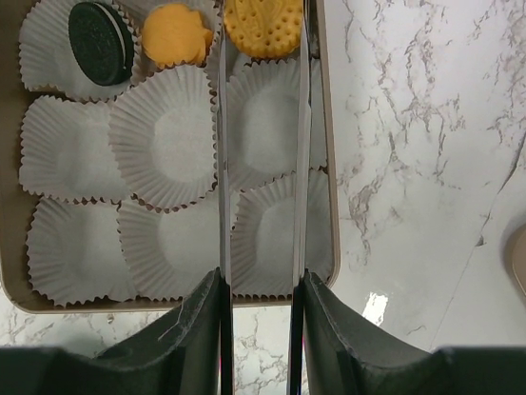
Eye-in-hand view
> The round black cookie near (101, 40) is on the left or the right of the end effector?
left
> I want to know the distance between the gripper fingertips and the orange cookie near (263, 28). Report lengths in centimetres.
13.7
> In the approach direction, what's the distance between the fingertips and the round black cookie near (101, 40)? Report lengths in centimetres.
14.6
